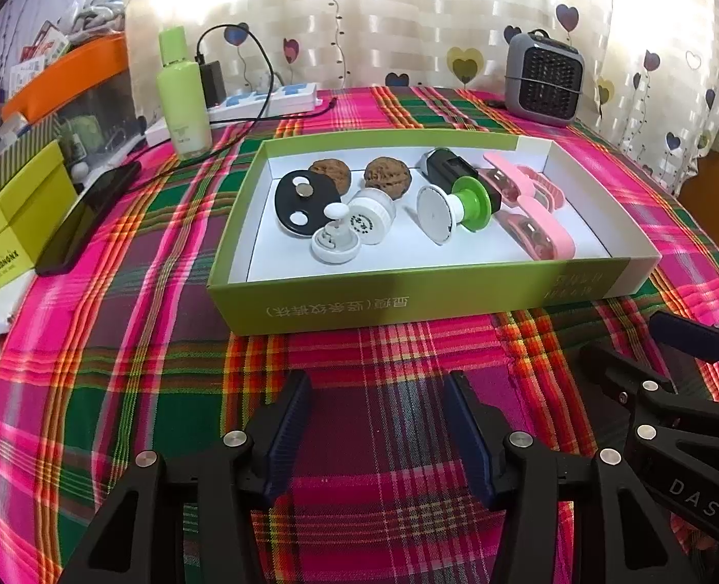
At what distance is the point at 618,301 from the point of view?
0.144m

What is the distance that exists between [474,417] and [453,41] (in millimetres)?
596

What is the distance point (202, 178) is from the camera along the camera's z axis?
0.826ft

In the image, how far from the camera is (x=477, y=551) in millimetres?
78

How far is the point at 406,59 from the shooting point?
0.429m

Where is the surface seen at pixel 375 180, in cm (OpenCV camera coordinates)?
(1.0, -7.1, 19.2)

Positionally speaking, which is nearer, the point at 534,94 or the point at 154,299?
the point at 154,299

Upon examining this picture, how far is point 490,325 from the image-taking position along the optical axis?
14.0cm

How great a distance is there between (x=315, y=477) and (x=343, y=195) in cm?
17.3

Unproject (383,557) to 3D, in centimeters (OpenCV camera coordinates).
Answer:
(0.7, 9.2, 8.1)

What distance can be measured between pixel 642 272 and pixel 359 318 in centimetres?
16.6

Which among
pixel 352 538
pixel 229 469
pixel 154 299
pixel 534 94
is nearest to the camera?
pixel 229 469

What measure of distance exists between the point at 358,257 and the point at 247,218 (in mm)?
68

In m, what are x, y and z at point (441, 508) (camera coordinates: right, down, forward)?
(0.028, 0.078, 0.091)

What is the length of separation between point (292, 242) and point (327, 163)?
0.060m

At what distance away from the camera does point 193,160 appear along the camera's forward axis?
289mm

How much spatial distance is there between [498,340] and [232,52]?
0.591m

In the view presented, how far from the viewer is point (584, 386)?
115mm

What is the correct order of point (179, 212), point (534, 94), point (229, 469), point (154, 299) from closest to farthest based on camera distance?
point (229, 469) → point (154, 299) → point (179, 212) → point (534, 94)

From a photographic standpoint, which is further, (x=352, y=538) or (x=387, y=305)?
(x=387, y=305)

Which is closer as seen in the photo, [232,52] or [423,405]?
[423,405]

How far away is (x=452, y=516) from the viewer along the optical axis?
0.292 feet

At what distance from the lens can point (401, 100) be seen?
1.255 ft
